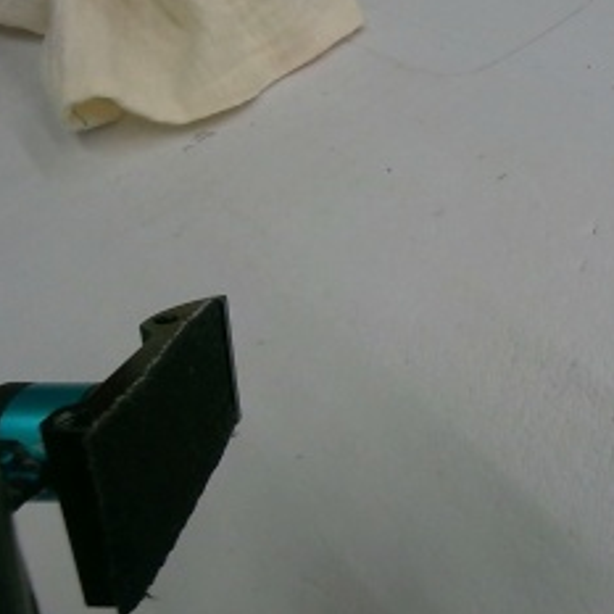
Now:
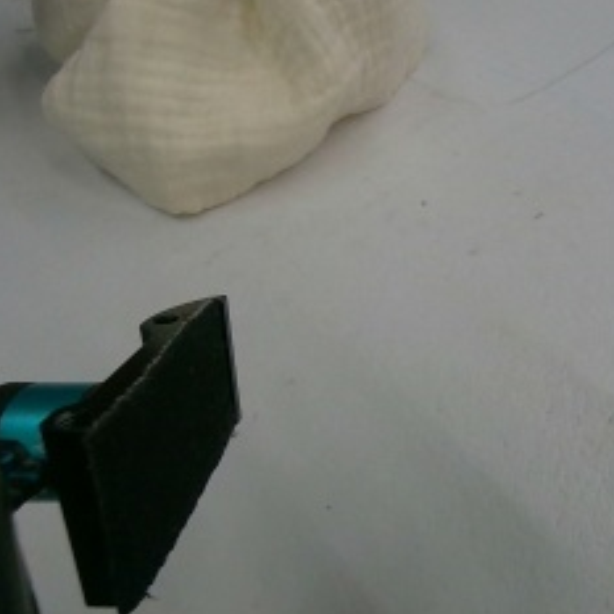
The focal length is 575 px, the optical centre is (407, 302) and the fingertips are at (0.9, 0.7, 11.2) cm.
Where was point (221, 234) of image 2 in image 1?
[188, 205]
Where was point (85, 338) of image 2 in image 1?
[60, 316]
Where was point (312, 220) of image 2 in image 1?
[278, 188]
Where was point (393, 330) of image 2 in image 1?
[364, 291]
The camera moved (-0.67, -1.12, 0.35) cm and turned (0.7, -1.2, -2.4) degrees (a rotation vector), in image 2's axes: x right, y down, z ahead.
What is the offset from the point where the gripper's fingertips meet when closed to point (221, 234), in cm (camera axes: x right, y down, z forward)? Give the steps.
Match in image 1: (188, 205)
Lens distortion: small
Without the rotation = (188, 205) rotated by (-0.7, 1.2, 2.4) degrees = (206, 204)
Shift in y = 204 − 234 = -30 px
Pixels from centre = 204 − 302 = -98 px
Depth = (focal length × move down − pixels from centre × move ahead) ÷ shift = (575 × (-1.12) − (-98) × 0.35) ÷ (-30) = (-644 − (-34.3)) ÷ (-30) = -609.7 ÷ (-30) = 20.3 cm
Right of the camera = (x − centre x) × depth ÷ focal length = (221 − 407) × 20.3 ÷ 575 = -6.6 cm
Down from the camera = (y − centre y) × depth ÷ focal length = (234 − 302) × 20.3 ÷ 575 = -2.4 cm
From the fingertips = (right, down, depth) − fingertips = (-6.6, -2.4, 20.3) − (0.9, 0.7, 11.2) = (-7.5, -3.1, 9.1) cm
If I closed now, would that point be between the fingertips? no
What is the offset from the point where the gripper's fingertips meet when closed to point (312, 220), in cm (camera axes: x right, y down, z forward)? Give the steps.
Match in image 1: (278, 188)
Lens distortion: small
Without the rotation = (278, 188) rotated by (-0.7, 1.2, 2.4) degrees = (296, 191)
Shift in y = 191 − 220 = -29 px
Pixels from centre = 191 − 302 = -111 px
Depth = (focal length × move down − pixels from centre × move ahead) ÷ shift = (575 × (-1.12) − (-111) × 0.35) ÷ (-29) = (-644 − (-38.85)) ÷ (-29) = -605.15 ÷ (-29) = 20.9 cm
Right of the camera = (x − centre x) × depth ÷ focal length = (312 − 407) × 20.9 ÷ 575 = -3.5 cm
Down from the camera = (y − centre y) × depth ÷ focal length = (220 − 302) × 20.9 ÷ 575 = -3.0 cm
From the fingertips = (right, down, depth) − fingertips = (-3.5, -3.0, 20.9) − (0.9, 0.7, 11.2) = (-4.4, -3.7, 9.7) cm
If I closed now, would that point be between the fingertips? no
